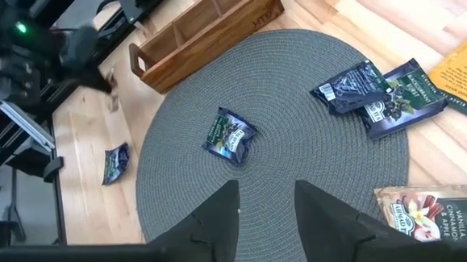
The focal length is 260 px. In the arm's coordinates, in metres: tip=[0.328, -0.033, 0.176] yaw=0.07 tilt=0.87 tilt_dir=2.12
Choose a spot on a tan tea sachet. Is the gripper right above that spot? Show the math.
Tan tea sachet: at (428, 212)
Where the gripper would land: (343, 227)
Error right in the picture ~ 0.075 m
Error up in the picture ~ 0.009 m
Picture right, in the arm's axes = (cos(yaw), sin(yaw)) = (cos(0.07), sin(0.07)) = (0.998, 0.070)
Picture up, in the arm's axes = (-sin(yaw), cos(yaw)) = (-0.070, 0.998)
Move = error right * picture right + error up * picture up = 0.075 * (0.998, 0.070) + 0.009 * (-0.070, 0.998) = (0.074, 0.014) m
New position = tip + move = (0.328, -0.033) + (0.074, 0.014) = (0.402, -0.019) m
Distance to move = sqrt(0.074**2 + 0.014**2) = 0.075 m
Lined up (within 0.02 m)? 0.075 >= 0.02, so no
